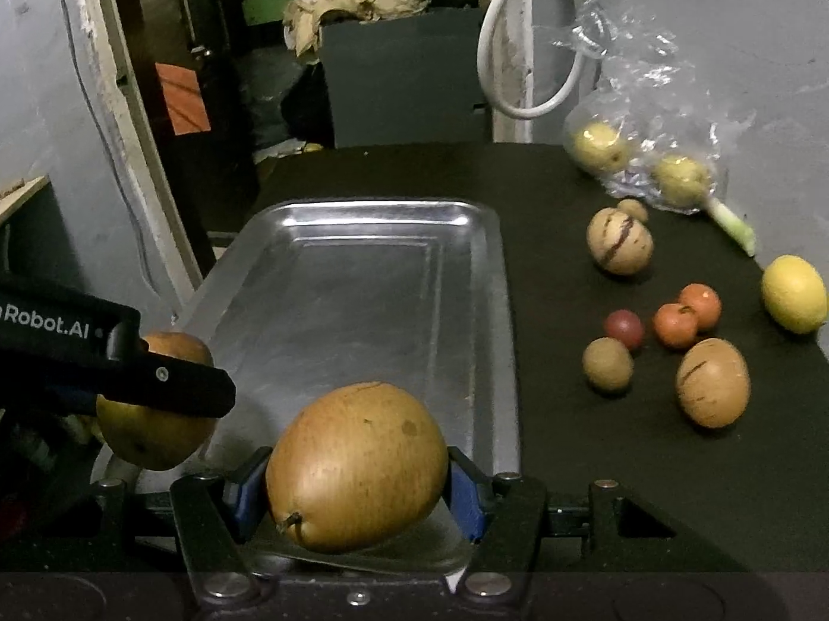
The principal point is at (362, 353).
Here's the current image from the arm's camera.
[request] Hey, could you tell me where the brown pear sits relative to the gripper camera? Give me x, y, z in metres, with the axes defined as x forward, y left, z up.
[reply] [0.108, 0.001, -0.029]
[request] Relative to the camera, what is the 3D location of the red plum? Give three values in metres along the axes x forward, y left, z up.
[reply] [0.223, -0.152, 0.012]
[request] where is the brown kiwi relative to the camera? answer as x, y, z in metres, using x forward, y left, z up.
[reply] [0.203, -0.127, -0.008]
